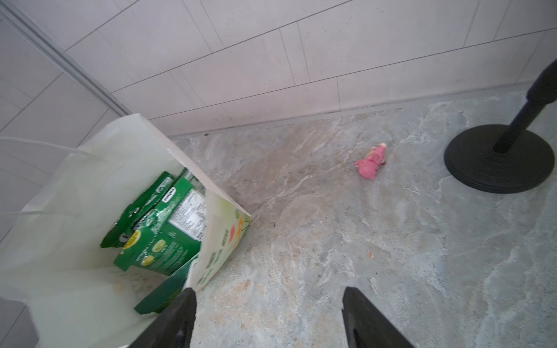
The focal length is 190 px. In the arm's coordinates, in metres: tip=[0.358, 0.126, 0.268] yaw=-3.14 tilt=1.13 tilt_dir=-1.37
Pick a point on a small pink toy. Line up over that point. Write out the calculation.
Small pink toy: pixel (372, 162)
Going straight down, the gripper lands at: (333, 324)
Offset right in the picture ≈ 0.115 m
Offset up in the picture ≈ 0.222 m
Picture right, in the arm's axes = (cos(yaw), sin(yaw)) = (cos(-3.14), sin(-3.14)) = (-1.000, -0.002)
Picture up, in the arm's axes = (-sin(yaw), cos(yaw)) = (0.002, -1.000)
Move = offset right × picture right + offset up × picture up = 0.115 × (-1.000, -0.002) + 0.222 × (0.002, -1.000) = (-0.115, -0.222) m
Goal = tip + move = (0.358, 0.126) + (-0.115, -0.222) = (0.243, -0.096) m
Length of the move = √((-0.115)² + (-0.222)²) = 0.250 m
Lined up to begin with (within 0.02 m)? 0.250 ≥ 0.02, so no
